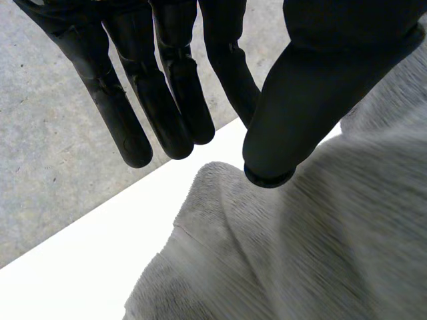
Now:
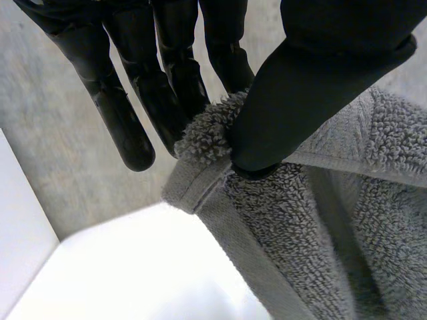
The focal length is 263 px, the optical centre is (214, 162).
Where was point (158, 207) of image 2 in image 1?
[34, 252]
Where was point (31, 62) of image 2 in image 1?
out of view
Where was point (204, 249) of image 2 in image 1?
[76, 292]
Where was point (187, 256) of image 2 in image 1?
[53, 309]
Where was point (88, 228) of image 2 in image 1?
out of view
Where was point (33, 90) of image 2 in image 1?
out of view
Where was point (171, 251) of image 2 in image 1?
[33, 310]
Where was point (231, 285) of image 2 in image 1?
out of view
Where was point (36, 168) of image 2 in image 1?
out of view
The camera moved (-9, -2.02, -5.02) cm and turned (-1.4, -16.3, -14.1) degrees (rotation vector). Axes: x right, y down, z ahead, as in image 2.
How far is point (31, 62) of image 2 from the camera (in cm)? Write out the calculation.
In image 1: out of view, so can't triangulate
Estimated depth ~ 55.8 cm
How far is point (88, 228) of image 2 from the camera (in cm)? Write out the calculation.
In image 1: out of view, so can't triangulate
Estimated depth ~ 65.2 cm
